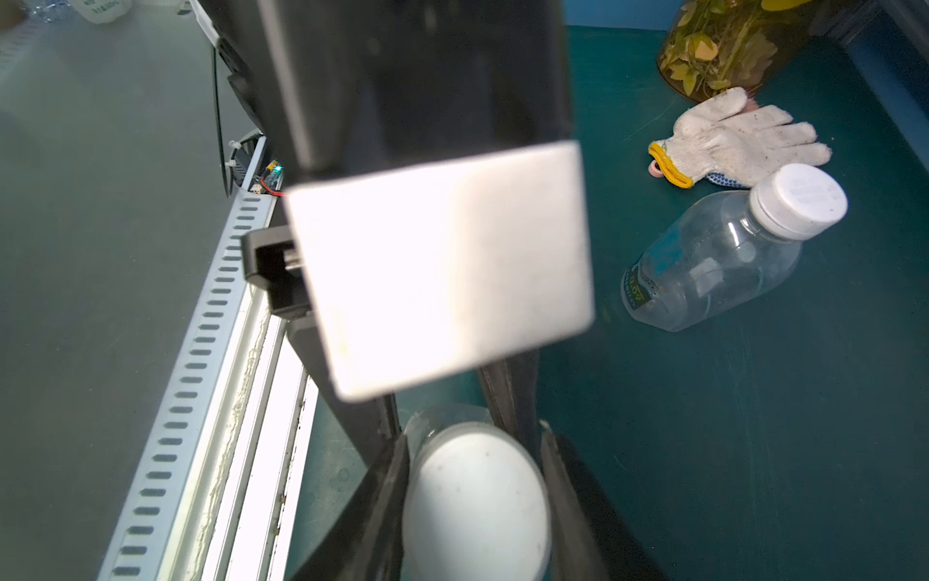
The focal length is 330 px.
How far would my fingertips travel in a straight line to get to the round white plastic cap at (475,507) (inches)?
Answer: The fingertips are 0.5 in from the round white plastic cap at (475,507).
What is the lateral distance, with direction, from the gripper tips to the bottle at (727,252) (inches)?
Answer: Maybe 6.7 in to the right.
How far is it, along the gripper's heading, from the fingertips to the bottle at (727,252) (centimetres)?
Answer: Still 13.4 cm.
